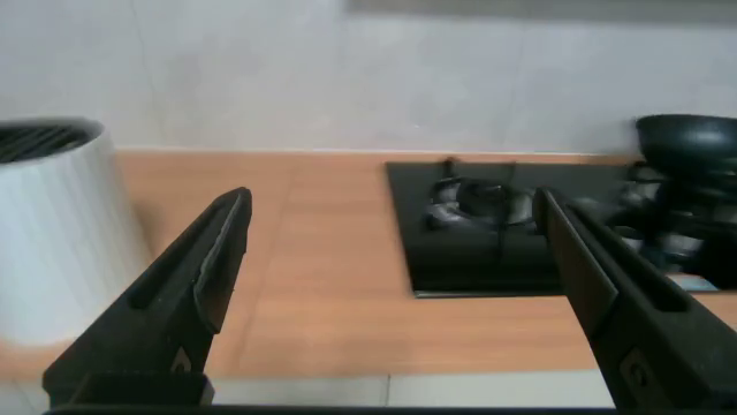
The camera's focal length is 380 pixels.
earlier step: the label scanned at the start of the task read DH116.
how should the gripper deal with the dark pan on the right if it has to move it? check it's cool, grip firmly, keep it level
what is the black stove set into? the black stove is set into the light brown counter.
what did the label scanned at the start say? the label scanned at the start said DH116.
Is the dark pot at pixel (692, 137) less than 10 inches away from where the picture was taken? Return a boolean. False
What depth does the camera see the point at (485, 246) at? Roughly is fine. Answer in a sentence. The image puts the point at (485, 246) at a depth of 22 inches.
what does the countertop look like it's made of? wood, or something wood-look
Is the white ribbed holder at pixel (53, 231) located more distant from the camera compared to the point at (547, 274)? Return a boolean. False
